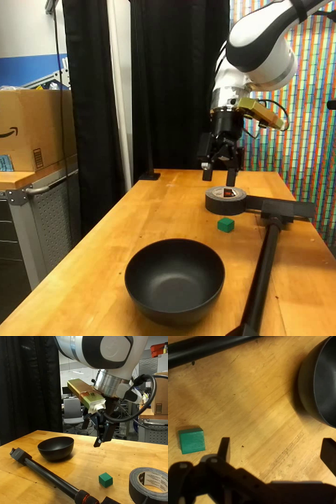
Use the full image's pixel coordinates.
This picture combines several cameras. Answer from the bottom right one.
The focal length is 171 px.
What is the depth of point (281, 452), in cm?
35.2
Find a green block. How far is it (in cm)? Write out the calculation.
Pixel: (192, 442)
Endpoints: (179, 442), (204, 437)
Size in pixels = sqrt((204 - 179)^2 + (442 - 437)^2) = 25 px
Actual size ≈ 3.6 cm
Depth = focal length * actual size / size in pixels = 171 * 3.6 / 25 = 24.6 cm
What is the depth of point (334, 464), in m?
0.138
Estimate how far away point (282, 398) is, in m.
0.334
